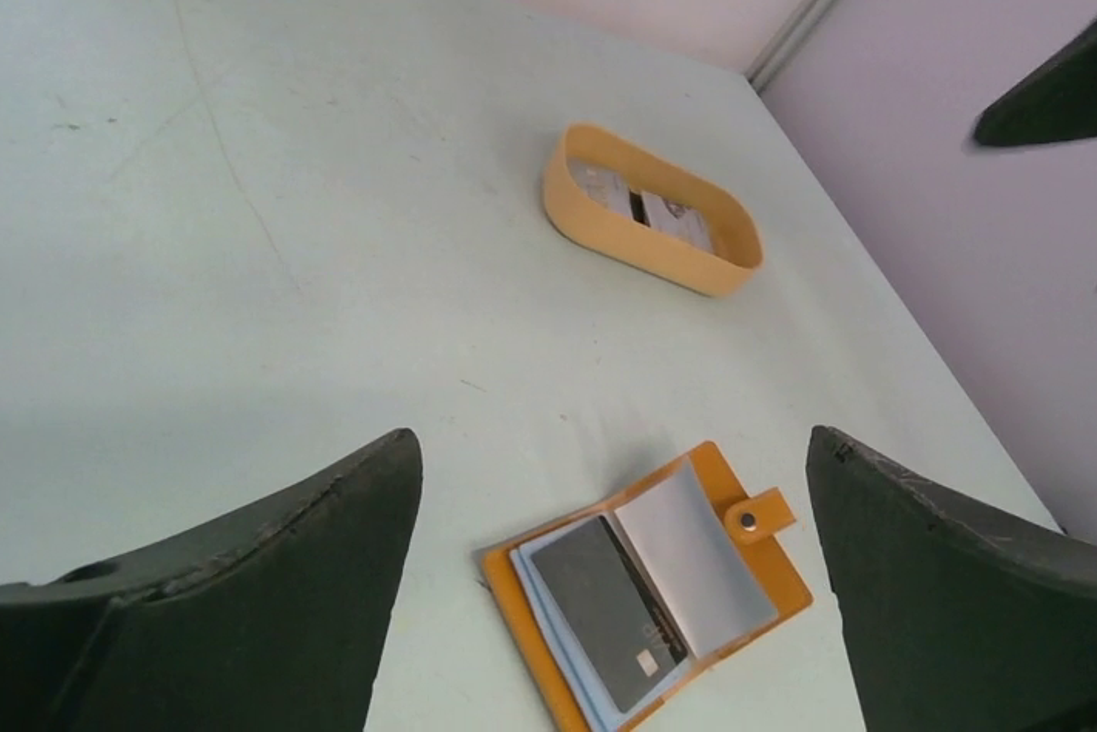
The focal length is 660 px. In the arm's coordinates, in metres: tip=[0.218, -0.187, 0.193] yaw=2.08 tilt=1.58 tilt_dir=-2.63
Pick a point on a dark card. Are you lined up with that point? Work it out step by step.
Dark card: pixel (610, 609)
Where the gripper would land if lowered vertically: (380, 657)
Offset right in the image ≈ 0.106 m
Offset up in the image ≈ 0.037 m
Image right, in the arm's axes = (cos(yaw), sin(yaw)) = (cos(2.08), sin(2.08)) = (-0.487, 0.873)
Image up, in the arm's axes = (-sin(yaw), cos(yaw)) = (-0.873, -0.487)
Move = offset right × image right + offset up × image up = 0.106 × (-0.487, 0.873) + 0.037 × (-0.873, -0.487) = (-0.084, 0.075) m
Goal = tip + move = (0.218, -0.187) + (-0.084, 0.075) = (0.134, -0.112) m
Distance to move = √((-0.084)² + 0.075²) = 0.113 m
Lined up (within 0.02 m)? 0.113 ≥ 0.02, so no
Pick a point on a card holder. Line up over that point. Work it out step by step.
Card holder: pixel (682, 524)
Where the gripper would land if lowered vertically: (380, 657)
Offset right in the image ≈ 0.139 m
Offset up in the image ≈ 0.084 m
Image right, in the arm's axes = (cos(yaw), sin(yaw)) = (cos(2.08), sin(2.08)) = (-0.487, 0.873)
Image up, in the arm's axes = (-sin(yaw), cos(yaw)) = (-0.873, -0.487)
Move = offset right × image right + offset up × image up = 0.139 × (-0.487, 0.873) + 0.084 × (-0.873, -0.487) = (-0.141, 0.080) m
Goal = tip + move = (0.218, -0.187) + (-0.141, 0.080) = (0.077, -0.107) m
Distance to move = √((-0.141)² + 0.080²) = 0.162 m
Lined up to begin with (within 0.02 m)? 0.162 ≥ 0.02, so no
